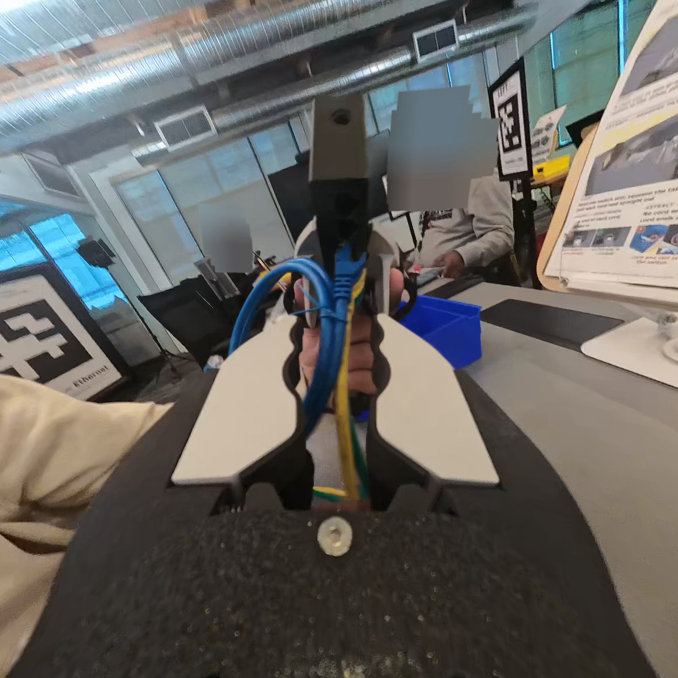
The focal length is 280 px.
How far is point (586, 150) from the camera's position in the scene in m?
0.403

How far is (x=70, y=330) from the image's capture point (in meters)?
0.614

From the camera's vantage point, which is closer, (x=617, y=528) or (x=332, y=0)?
(x=617, y=528)

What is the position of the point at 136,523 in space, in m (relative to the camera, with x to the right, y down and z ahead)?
(-0.039, 0.035, 0.054)

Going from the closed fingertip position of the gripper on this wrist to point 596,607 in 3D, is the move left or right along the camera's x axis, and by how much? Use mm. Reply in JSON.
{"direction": "right", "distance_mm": 41}

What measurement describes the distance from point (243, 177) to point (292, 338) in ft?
18.683

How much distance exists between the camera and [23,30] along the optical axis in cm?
185.4

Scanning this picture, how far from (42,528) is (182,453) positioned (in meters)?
0.469

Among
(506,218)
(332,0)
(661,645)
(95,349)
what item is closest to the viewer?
(661,645)

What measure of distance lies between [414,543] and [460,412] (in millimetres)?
39

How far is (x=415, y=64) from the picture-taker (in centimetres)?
426.9

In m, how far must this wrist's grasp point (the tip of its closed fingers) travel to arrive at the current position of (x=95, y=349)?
0.751

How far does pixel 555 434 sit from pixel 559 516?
0.372 m

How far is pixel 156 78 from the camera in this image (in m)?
2.599

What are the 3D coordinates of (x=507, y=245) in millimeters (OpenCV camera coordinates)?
(707, -391, 1196)

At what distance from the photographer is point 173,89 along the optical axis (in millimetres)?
2773

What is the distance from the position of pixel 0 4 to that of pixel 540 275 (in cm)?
324.4

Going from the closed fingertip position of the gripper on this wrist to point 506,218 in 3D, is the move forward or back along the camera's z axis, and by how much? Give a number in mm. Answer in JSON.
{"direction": "forward", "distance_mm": 1056}

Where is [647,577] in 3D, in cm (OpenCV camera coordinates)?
(23.3, 18.0, 21.4)

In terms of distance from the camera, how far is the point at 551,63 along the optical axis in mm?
4853

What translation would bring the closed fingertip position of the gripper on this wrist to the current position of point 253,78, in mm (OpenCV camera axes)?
(-1161, -3505, 3701)

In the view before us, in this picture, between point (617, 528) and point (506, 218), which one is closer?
point (617, 528)

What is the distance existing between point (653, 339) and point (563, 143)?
5.946 meters

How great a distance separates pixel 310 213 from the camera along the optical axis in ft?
12.418

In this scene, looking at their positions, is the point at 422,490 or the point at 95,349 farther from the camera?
the point at 95,349

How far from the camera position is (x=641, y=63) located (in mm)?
354

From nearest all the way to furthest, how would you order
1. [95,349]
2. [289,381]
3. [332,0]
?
1. [289,381]
2. [95,349]
3. [332,0]
